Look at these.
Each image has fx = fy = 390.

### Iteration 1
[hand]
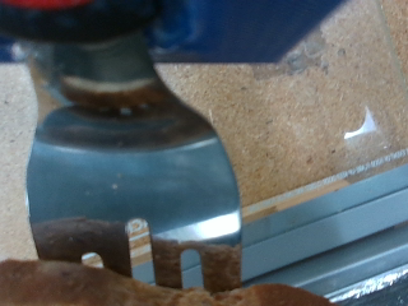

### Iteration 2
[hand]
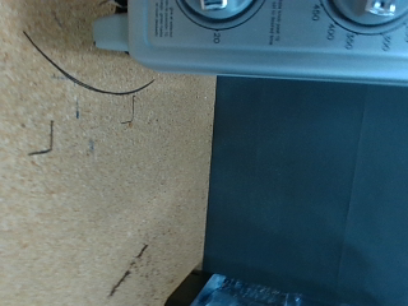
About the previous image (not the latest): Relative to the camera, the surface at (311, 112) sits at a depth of 23 centimeters.
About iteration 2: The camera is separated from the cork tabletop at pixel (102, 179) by 30 centimeters.
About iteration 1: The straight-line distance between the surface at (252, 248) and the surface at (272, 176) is 7 centimeters.
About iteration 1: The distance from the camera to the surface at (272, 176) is 24 centimeters.
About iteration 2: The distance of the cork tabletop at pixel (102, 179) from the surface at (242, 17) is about 19 centimeters.
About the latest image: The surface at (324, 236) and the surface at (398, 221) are 9 centimeters apart.
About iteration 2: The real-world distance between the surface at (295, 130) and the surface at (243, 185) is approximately 11 centimeters.
